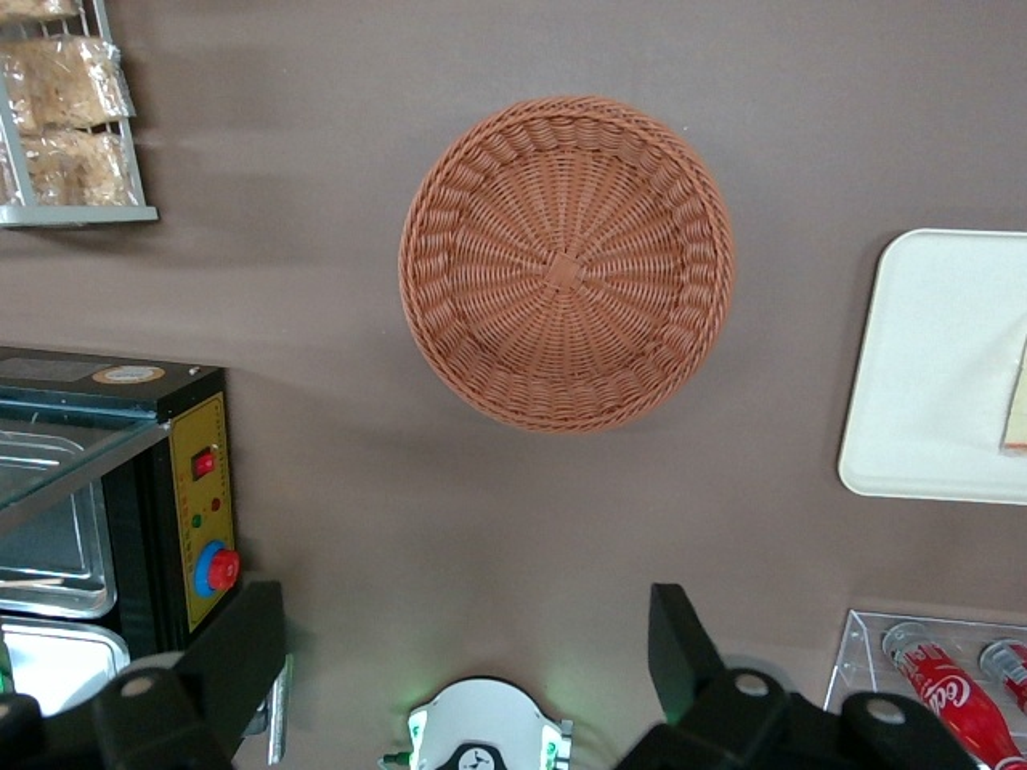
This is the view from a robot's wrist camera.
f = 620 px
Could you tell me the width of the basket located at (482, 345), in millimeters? 292 millimeters.
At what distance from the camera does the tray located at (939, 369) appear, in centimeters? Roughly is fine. 60 centimeters.
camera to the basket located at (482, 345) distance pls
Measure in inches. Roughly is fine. 24 inches.
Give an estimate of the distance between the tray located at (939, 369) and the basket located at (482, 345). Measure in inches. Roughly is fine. 18 inches.
